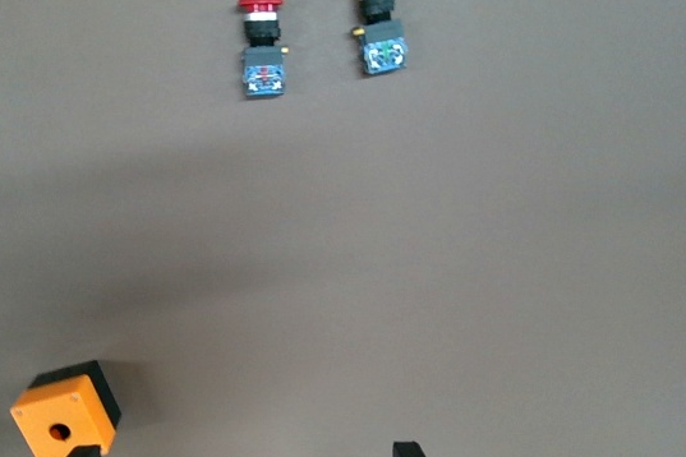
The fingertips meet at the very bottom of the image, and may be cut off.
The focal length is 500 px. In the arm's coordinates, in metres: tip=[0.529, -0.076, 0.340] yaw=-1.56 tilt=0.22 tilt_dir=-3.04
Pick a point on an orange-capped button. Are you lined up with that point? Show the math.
Orange-capped button: pixel (378, 22)
Going straight down, the gripper lands at: (258, 220)
Error right in the image ≈ 0.107 m
Error up in the image ≈ 0.174 m
Image right, in the arm's axes = (cos(yaw), sin(yaw)) = (cos(-1.56), sin(-1.56)) = (0.011, -1.000)
Image up, in the arm's axes = (-sin(yaw), cos(yaw)) = (1.000, 0.011)
Move = error right * image right + error up * image up = 0.107 * (0.011, -1.000) + 0.174 * (1.000, 0.011) = (0.175, -0.105) m
New position = tip + move = (0.529, -0.076) + (0.175, -0.105) = (0.704, -0.181) m
Distance to move = sqrt(0.175^2 + (-0.105)^2) = 0.204 m
Lined up (within 0.02 m)? 0.204 >= 0.02, so no
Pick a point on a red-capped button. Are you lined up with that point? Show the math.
Red-capped button: pixel (262, 47)
Going straight down, the gripper lands at: (258, 220)
Error right in the image ≈ 0.009 m
Error up in the image ≈ 0.154 m
Image right, in the arm's axes = (cos(yaw), sin(yaw)) = (cos(-1.56), sin(-1.56)) = (0.011, -1.000)
Image up, in the arm's axes = (-sin(yaw), cos(yaw)) = (1.000, 0.011)
Move = error right * image right + error up * image up = 0.009 * (0.011, -1.000) + 0.154 * (1.000, 0.011) = (0.154, -0.007) m
New position = tip + move = (0.529, -0.076) + (0.154, -0.007) = (0.683, -0.083) m
Distance to move = sqrt(0.154^2 + (-0.007)^2) = 0.154 m
Lined up (within 0.02 m)? 0.154 >= 0.02, so no
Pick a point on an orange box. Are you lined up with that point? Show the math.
Orange box: pixel (64, 409)
Going straight down, the gripper lands at: (258, 220)
Error right in the image ≈ -0.192 m
Error up in the image ≈ -0.169 m
Image right, in the arm's axes = (cos(yaw), sin(yaw)) = (cos(-1.56), sin(-1.56)) = (0.011, -1.000)
Image up, in the arm's axes = (-sin(yaw), cos(yaw)) = (1.000, 0.011)
Move = error right * image right + error up * image up = -0.192 * (0.011, -1.000) + (-0.169) * (1.000, 0.011) = (-0.171, 0.190) m
New position = tip + move = (0.529, -0.076) + (-0.171, 0.190) = (0.358, 0.114) m
Distance to move = sqrt((-0.171)^2 + 0.190^2) = 0.256 m
Lined up (within 0.02 m)? 0.256 >= 0.02, so no
